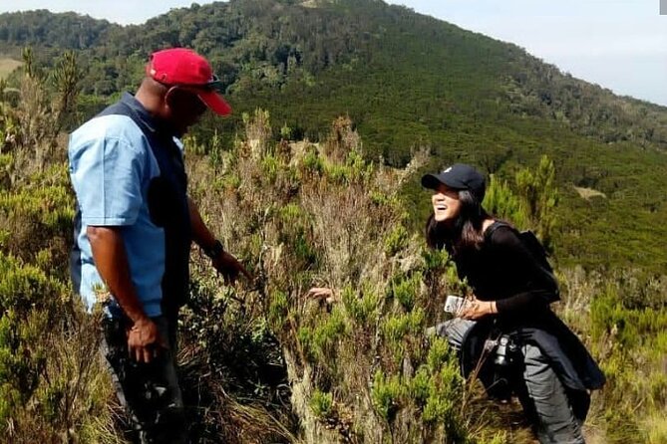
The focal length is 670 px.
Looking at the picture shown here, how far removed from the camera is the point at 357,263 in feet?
12.4

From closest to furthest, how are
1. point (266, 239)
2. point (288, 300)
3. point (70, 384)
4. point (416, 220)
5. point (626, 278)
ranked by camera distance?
point (70, 384) < point (288, 300) < point (266, 239) < point (416, 220) < point (626, 278)

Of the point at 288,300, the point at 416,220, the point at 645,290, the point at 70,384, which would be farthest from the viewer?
the point at 645,290

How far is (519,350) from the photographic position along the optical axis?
2.69 meters

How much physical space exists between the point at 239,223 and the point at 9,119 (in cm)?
298

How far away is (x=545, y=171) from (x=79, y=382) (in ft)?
14.1

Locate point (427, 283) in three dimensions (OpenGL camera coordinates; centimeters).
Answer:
(41, -27, -296)

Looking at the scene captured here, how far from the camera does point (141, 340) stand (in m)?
1.89

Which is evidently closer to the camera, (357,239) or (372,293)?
(372,293)

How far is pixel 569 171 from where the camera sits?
7719 cm

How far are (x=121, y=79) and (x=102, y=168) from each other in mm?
77172

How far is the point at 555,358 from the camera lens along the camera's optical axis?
261cm

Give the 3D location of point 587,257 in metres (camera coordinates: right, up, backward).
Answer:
(17.45, -2.43, -46.06)

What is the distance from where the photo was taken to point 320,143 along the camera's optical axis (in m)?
6.79

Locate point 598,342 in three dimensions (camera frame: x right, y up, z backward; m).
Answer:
(1.74, -0.79, -4.39)

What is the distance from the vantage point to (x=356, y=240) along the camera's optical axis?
3924mm

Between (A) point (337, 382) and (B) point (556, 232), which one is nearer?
(A) point (337, 382)

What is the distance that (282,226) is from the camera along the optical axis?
4.01 m

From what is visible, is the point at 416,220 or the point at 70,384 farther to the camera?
the point at 416,220

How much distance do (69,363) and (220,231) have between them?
2.10 metres

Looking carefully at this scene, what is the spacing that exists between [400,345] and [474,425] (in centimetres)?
124

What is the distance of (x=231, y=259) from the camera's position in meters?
2.64

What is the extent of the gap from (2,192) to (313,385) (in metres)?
2.41
